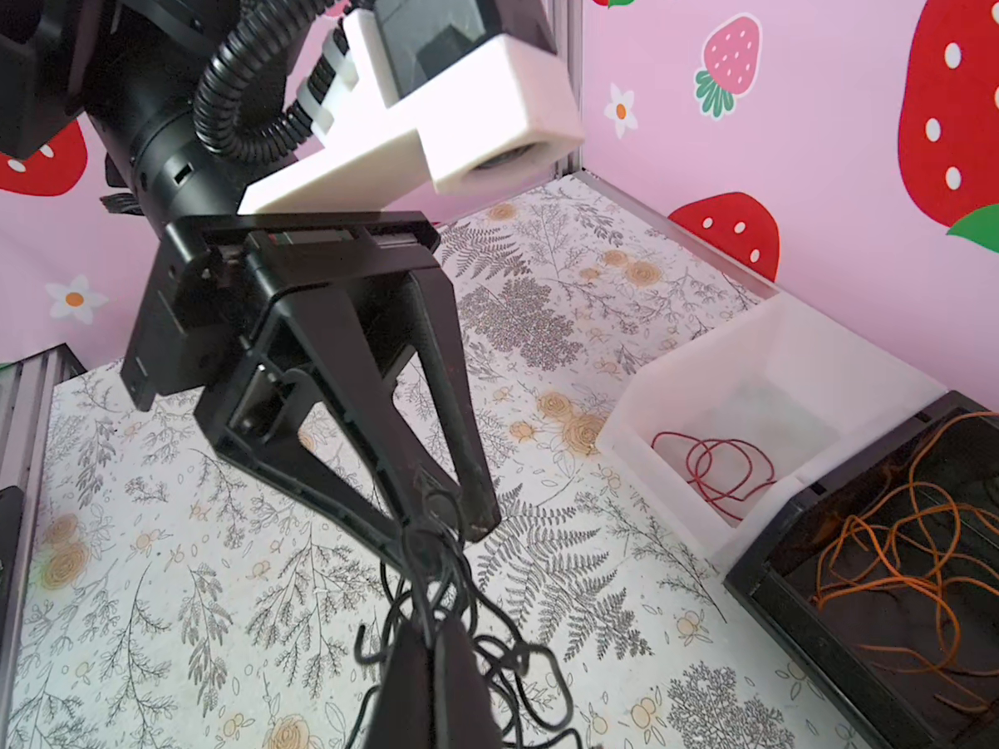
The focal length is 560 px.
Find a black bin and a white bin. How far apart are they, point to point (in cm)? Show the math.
Black bin: pixel (987, 461), depth ≈ 33.8 cm
White bin: pixel (783, 381), depth ≈ 46.4 cm
Offset across the image ≈ 5.7 cm
Depth offset = 46.4 − 33.8 = 12.6 cm
Distance = √(offset across the image² + depth offset²) = √(5.7² + 12.6²) = 13.8 cm
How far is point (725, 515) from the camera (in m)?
0.398
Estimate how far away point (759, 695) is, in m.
0.324
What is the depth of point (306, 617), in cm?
40.3
